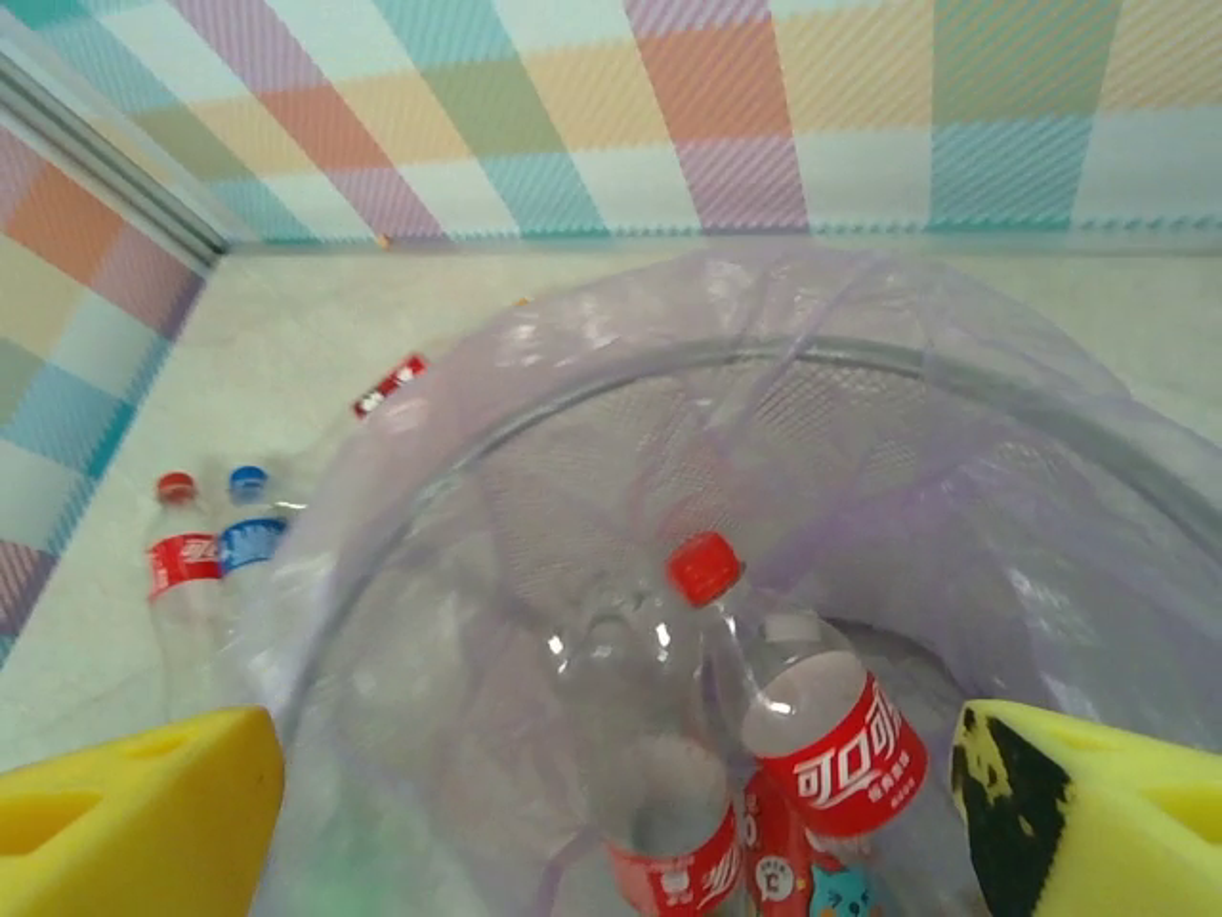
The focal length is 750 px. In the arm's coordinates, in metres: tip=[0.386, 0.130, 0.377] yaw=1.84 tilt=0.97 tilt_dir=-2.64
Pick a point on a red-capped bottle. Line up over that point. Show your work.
Red-capped bottle: pixel (821, 705)
Spot straight below the gripper: (806, 811)
Gap right in the image ≈ 0.011 m
Gap up in the image ≈ 0.037 m
Image right, in the arm's axes = (cos(yaw), sin(yaw)) = (cos(1.84), sin(1.84)) = (-0.266, 0.964)
Image up, in the arm's axes = (-sin(yaw), cos(yaw)) = (-0.964, -0.266)
Move = gap right × image right + gap up × image up = 0.011 × (-0.266, 0.964) + 0.037 × (-0.964, -0.266) = (-0.039, 0.001) m
Goal = tip + move = (0.386, 0.130) + (-0.039, 0.001) = (0.347, 0.131) m
Distance to move = √((-0.039)² + 0.001²) = 0.039 m
Lined up before moving (within 0.02 m)? 0.039 ≥ 0.02, so no
